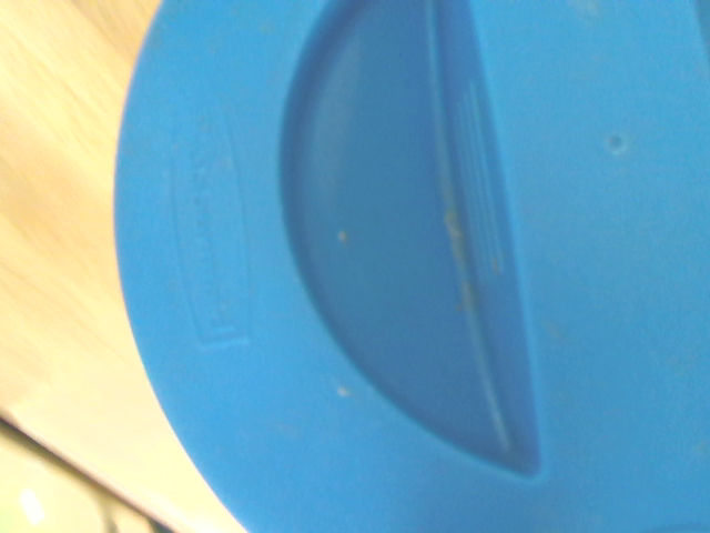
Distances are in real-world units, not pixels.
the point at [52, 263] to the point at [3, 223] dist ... 3.3 centimetres
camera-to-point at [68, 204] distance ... 36.0 centimetres
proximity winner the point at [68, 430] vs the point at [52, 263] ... The point at [52, 263]
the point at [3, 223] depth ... 36.1 centimetres
